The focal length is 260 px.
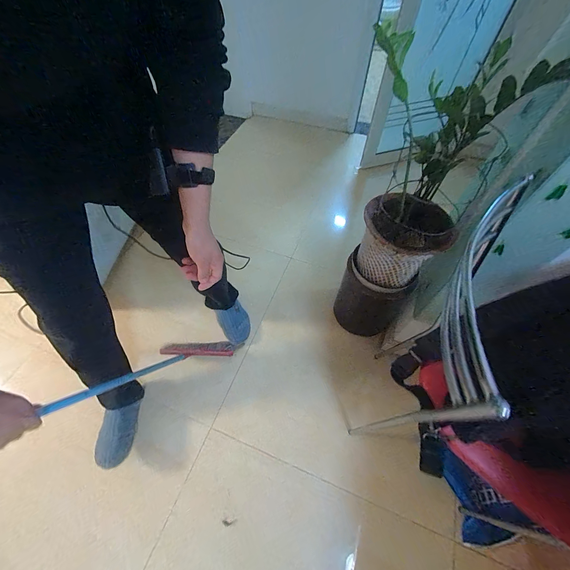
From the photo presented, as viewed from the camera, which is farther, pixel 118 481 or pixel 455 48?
pixel 455 48

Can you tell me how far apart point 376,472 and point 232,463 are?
46.1cm

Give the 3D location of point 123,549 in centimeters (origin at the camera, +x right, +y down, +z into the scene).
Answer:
(-46.3, 75.7, 74.8)

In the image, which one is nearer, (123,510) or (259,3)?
(123,510)

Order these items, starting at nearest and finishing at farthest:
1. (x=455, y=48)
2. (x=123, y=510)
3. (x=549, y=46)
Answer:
(x=549, y=46) < (x=123, y=510) < (x=455, y=48)

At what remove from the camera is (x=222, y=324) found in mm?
1065

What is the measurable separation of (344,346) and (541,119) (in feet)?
2.728

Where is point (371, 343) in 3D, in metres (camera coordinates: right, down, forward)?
(0.343, 0.230, 1.030)

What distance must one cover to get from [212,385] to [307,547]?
546 mm

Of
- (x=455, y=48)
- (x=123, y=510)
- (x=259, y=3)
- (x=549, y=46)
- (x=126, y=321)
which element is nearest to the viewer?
(x=549, y=46)

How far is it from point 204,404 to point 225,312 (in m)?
0.348

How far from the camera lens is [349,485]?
0.814 m

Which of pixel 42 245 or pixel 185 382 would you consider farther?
pixel 185 382

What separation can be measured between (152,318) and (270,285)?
530 mm

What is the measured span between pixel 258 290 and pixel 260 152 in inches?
40.98

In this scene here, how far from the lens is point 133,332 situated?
104.3 cm

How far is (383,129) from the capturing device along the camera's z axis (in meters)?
1.391

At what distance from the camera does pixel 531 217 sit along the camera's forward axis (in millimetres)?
509

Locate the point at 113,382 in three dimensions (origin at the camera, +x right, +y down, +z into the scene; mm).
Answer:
(-424, 239, 643)

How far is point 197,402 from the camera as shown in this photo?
3.109ft

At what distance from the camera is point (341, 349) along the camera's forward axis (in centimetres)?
105.2

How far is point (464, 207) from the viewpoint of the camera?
65.0cm

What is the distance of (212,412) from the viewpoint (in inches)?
36.72
